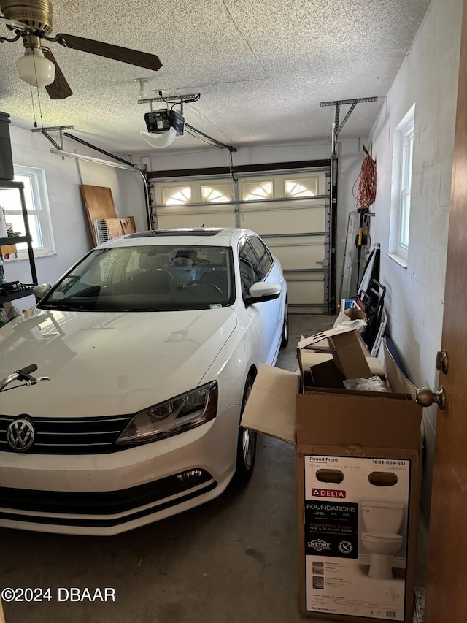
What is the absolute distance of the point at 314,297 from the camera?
22.0ft

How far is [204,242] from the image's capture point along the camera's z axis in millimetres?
2996

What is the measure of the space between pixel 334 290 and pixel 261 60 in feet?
14.1

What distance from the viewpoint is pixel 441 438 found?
112cm

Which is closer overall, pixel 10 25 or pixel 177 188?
pixel 10 25

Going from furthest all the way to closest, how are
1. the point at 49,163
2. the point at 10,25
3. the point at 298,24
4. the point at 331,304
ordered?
the point at 331,304, the point at 49,163, the point at 298,24, the point at 10,25

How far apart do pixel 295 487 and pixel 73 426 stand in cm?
135

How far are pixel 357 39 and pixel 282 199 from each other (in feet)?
12.4

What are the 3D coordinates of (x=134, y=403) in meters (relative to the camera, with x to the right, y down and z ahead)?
(-0.41, 0.38, 1.62)

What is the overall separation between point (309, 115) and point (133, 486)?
4.58 m

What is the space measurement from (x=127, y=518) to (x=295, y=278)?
5509 millimetres

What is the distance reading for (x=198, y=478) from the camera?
1.73 meters

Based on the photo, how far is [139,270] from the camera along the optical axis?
2852mm

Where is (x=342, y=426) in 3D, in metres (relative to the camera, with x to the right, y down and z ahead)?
(0.38, 0.40, 1.35)

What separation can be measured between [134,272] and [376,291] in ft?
8.92

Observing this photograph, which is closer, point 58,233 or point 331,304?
point 58,233

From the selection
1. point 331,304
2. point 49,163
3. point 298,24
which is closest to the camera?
point 298,24

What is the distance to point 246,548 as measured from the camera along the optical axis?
72.2 inches

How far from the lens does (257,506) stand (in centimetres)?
210

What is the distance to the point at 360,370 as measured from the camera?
1851mm

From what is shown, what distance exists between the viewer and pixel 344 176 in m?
6.32

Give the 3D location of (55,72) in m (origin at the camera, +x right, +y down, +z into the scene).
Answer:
(-0.97, -1.30, 2.11)

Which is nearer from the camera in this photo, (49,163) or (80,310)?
(80,310)
